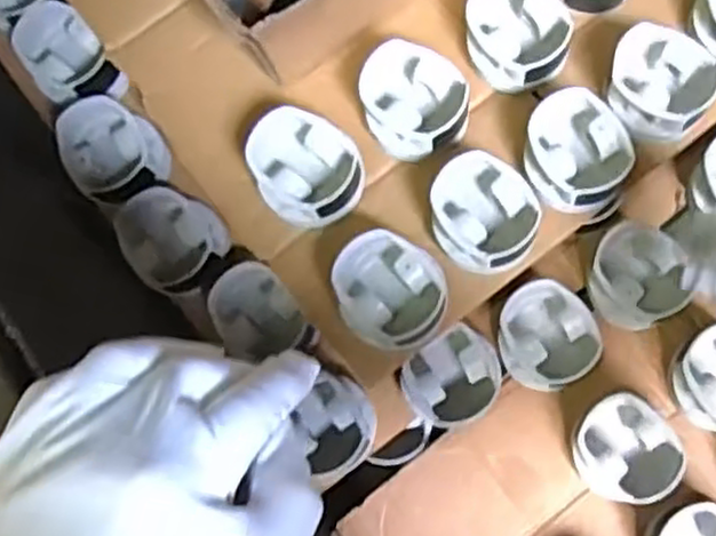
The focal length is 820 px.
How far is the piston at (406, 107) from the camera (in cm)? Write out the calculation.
Endpoints: (403, 39), (403, 162)
Actual span ~ 9.0 cm
Apparent span = 162 - 39 = 123 px
Distance = focal length * actual span / apparent span = 820 * 9.0 / 123 = 60.0 cm
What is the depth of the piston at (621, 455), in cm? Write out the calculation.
Endpoints: (571, 450), (683, 450)
Actual span ~ 8.2 cm
Apparent span = 683 - 571 = 112 px
Distance = focal length * actual span / apparent span = 820 * 8.2 / 112 = 60.0 cm
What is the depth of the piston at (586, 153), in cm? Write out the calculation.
Endpoints: (577, 86), (577, 216)
Actual span ~ 9.6 cm
Apparent span = 216 - 86 = 130 px
Distance = focal length * actual span / apparent span = 820 * 9.6 / 130 = 60.6 cm
